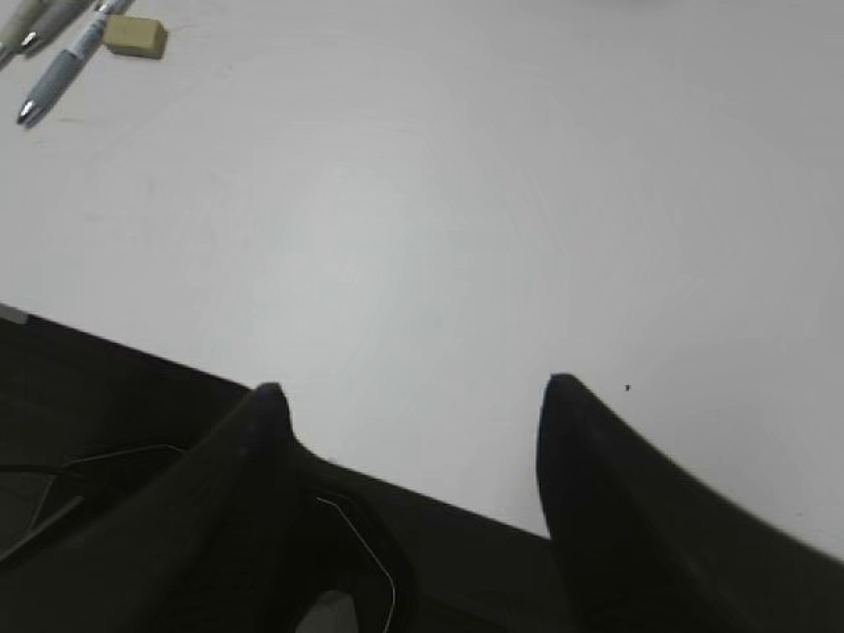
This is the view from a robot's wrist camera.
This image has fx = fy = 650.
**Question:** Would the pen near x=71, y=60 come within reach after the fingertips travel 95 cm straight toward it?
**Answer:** Yes

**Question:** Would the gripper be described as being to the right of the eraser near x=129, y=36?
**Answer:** Yes

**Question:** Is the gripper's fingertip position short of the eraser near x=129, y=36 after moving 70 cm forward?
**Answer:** No

